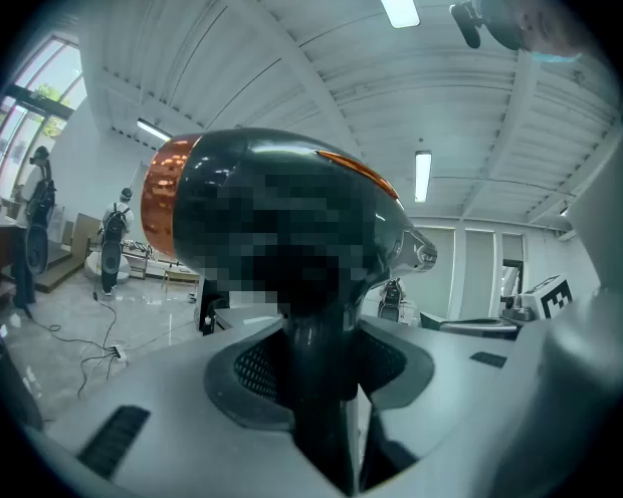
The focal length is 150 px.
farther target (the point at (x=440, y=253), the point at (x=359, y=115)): the point at (x=440, y=253)
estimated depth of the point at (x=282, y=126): 1.68 meters
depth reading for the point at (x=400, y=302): 2.43 meters
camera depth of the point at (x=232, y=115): 1.53 meters
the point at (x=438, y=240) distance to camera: 2.87 meters
